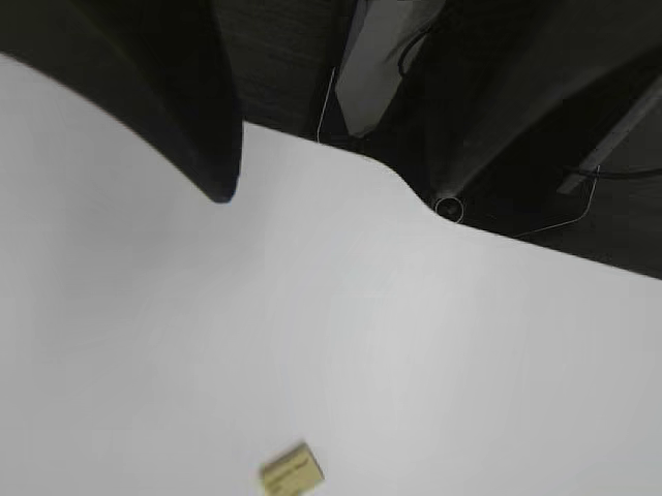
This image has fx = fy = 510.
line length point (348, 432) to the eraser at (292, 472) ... 39 mm.
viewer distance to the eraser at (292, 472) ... 287 mm.
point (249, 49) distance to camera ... 1029 mm.
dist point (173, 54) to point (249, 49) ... 1043 mm.
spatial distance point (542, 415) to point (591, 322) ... 64 mm.
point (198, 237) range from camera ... 299 mm.
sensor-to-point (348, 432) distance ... 301 mm.
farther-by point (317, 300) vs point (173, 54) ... 223 mm.
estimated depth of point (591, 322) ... 314 mm.
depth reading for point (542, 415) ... 309 mm.
